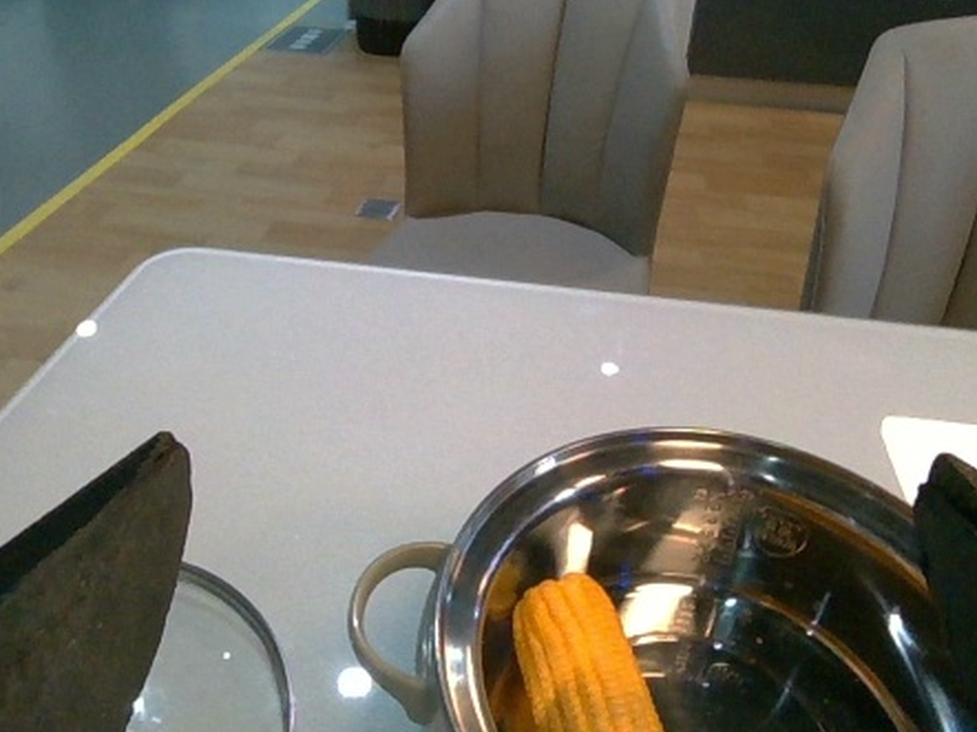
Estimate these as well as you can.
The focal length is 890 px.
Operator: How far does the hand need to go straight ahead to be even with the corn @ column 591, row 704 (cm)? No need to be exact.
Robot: Still 14 centimeters.
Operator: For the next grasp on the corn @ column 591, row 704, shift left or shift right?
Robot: Looks like right.
